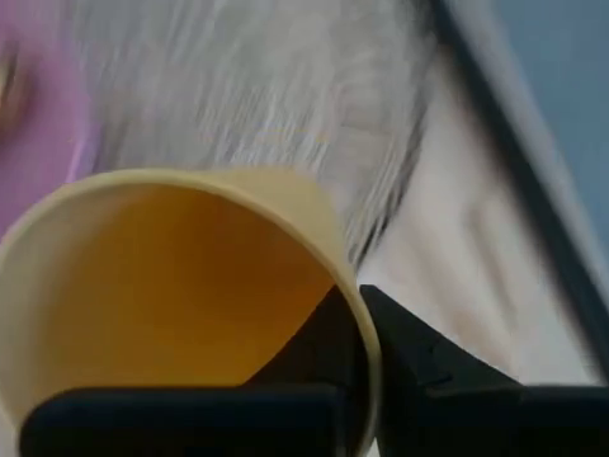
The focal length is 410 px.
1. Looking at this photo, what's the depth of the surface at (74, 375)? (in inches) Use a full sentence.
The z-distance from the camera to the surface at (74, 375) is 4.3 in.
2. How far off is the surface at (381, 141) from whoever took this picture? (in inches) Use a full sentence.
From the viewpoint of this photo, the surface at (381, 141) is 11.4 in away.
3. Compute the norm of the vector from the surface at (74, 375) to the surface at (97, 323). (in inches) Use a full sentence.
A straight line from the surface at (74, 375) to the surface at (97, 323) would be 0.6 in long.
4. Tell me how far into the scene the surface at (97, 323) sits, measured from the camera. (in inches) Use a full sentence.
Along the camera's viewing axis, the surface at (97, 323) is 4.6 in out.
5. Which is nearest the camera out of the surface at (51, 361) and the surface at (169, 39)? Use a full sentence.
Between the surface at (51, 361) and the surface at (169, 39), the one that comes first in depth is the surface at (51, 361).
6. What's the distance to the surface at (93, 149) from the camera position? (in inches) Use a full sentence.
The surface at (93, 149) appears at a camera distance of 10.5 in.
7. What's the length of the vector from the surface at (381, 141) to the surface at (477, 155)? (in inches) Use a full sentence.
As the crow flies, the surface at (381, 141) to the surface at (477, 155) is 3.0 in.
